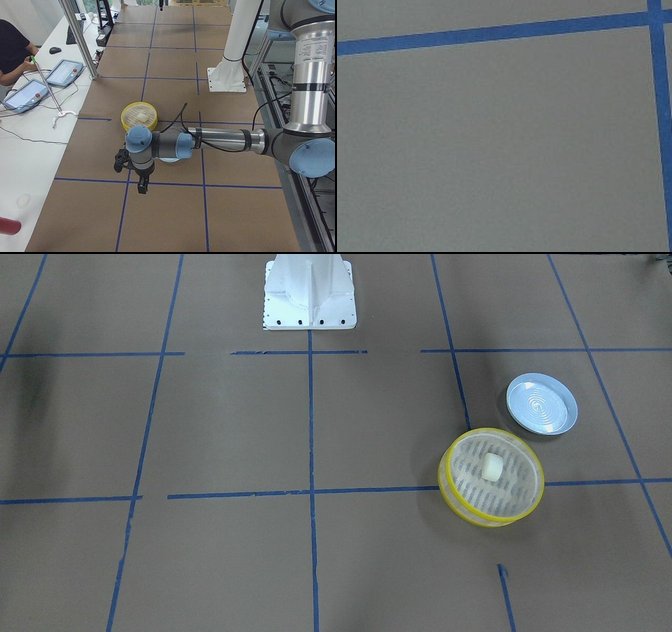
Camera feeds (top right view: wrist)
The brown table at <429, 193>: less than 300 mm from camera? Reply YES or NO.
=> NO
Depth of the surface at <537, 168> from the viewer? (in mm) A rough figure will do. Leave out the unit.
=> 373
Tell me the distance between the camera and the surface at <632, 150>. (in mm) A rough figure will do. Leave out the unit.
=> 361
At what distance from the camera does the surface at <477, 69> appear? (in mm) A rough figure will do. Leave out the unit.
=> 375
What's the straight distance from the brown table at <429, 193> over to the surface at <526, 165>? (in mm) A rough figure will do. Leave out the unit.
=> 75
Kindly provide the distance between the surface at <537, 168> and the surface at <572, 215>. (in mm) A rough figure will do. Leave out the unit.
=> 43
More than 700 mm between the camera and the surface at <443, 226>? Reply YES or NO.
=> NO
